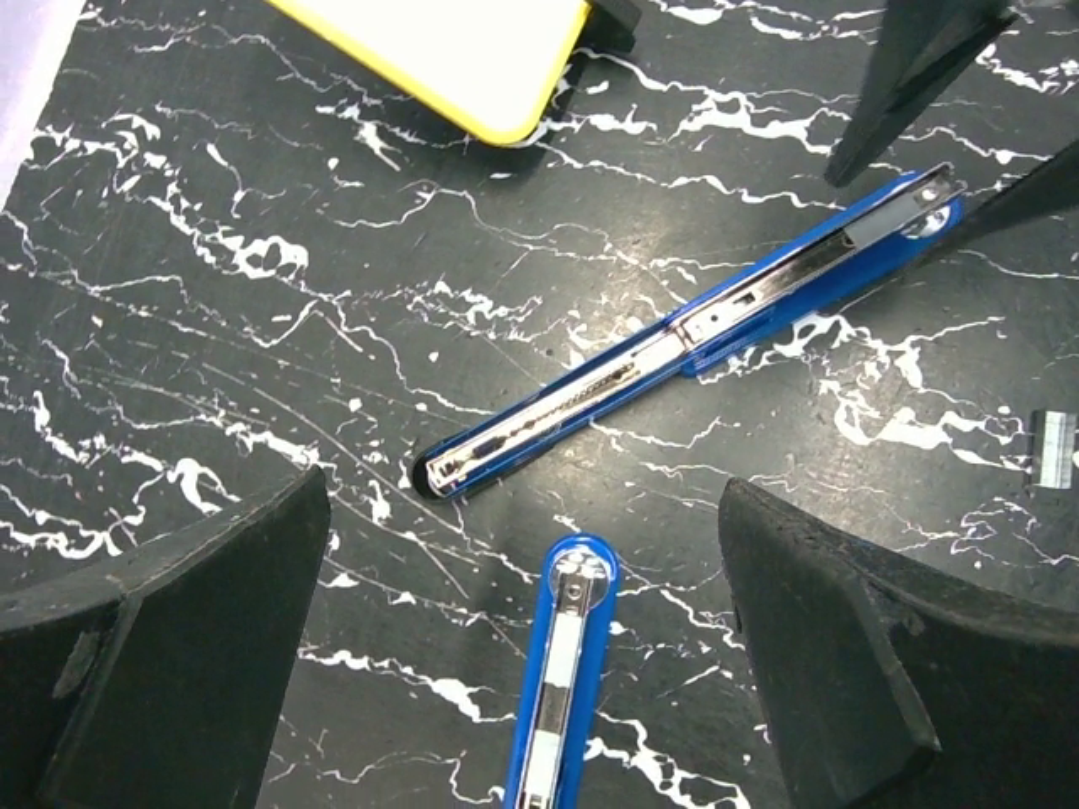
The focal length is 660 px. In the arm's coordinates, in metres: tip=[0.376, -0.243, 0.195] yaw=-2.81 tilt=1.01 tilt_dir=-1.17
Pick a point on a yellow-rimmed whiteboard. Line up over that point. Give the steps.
Yellow-rimmed whiteboard: at (481, 59)
Going straight down, the gripper lands at: (568, 498)
Error right in the image ≈ -0.037 m
Error up in the image ≈ 0.203 m
Image right, in the arm's axes = (cos(yaw), sin(yaw)) = (cos(-2.81), sin(-2.81)) = (-0.946, -0.326)
Image up, in the arm's axes = (-sin(yaw), cos(yaw)) = (0.326, -0.946)
Move = error right × image right + error up × image up = -0.037 × (-0.946, -0.326) + 0.203 × (0.326, -0.946) = (0.101, -0.180) m
Target = tip + move = (0.376, -0.243) + (0.101, -0.180) = (0.477, -0.423) m
Length of the move = √(0.101² + (-0.180)²) = 0.206 m
Lined up before the move (within 0.02 m)? 0.206 ≥ 0.02, so no
